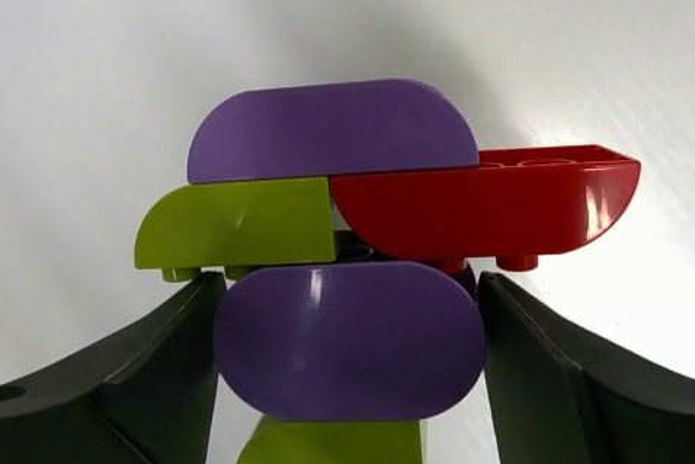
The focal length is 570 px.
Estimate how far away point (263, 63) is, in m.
0.255
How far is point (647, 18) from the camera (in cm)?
22.5
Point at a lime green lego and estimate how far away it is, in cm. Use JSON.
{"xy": [246, 223], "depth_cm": 11.8}
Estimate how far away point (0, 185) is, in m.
0.283
